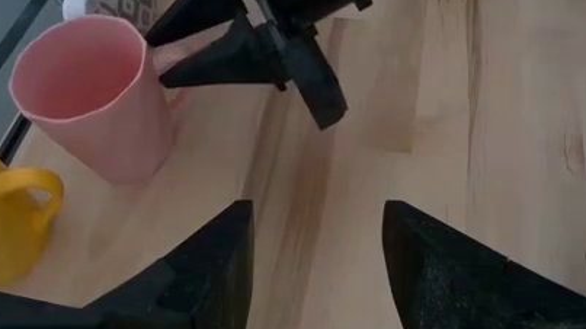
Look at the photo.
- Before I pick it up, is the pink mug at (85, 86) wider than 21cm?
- no
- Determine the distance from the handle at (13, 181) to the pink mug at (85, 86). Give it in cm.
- About 9.4cm, straight-line.
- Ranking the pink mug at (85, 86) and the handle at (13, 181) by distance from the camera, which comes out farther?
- Looks like the pink mug.
